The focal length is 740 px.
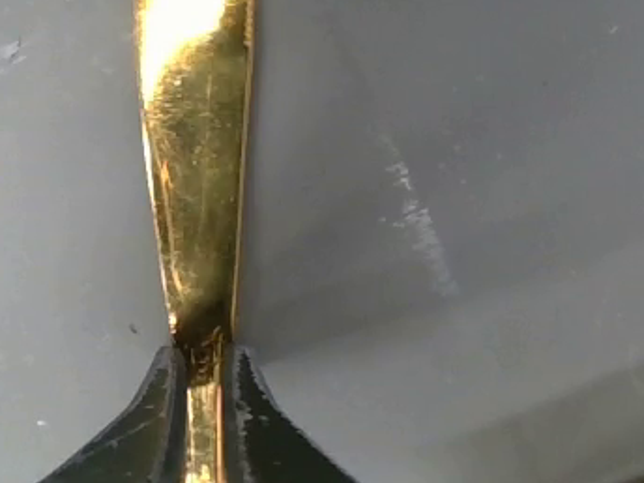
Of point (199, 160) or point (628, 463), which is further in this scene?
point (628, 463)

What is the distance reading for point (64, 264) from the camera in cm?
13.9

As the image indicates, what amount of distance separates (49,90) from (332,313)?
0.07 meters

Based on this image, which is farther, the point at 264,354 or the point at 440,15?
the point at 264,354

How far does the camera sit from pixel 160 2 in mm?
117

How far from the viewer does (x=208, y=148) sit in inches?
5.03

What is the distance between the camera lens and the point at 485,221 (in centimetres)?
14.0

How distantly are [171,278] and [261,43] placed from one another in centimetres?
4.7

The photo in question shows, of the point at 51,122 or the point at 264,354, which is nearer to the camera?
the point at 51,122

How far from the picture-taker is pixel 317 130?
13.0 centimetres

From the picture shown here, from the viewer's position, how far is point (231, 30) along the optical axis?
120 millimetres

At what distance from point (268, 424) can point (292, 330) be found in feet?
0.16

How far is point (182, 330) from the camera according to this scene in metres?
0.14

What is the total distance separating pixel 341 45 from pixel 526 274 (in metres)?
0.06

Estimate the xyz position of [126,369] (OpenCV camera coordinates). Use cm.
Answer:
(-4.1, 2.7, 15.0)

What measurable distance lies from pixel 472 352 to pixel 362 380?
0.90 inches

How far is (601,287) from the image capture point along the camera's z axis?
0.482 ft

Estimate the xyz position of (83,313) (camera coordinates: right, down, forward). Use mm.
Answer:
(-48, 15, 144)

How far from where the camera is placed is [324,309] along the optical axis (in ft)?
0.48

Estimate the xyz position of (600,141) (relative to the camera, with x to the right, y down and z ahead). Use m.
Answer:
(0.048, -0.017, 0.134)

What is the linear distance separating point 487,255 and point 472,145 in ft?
0.07
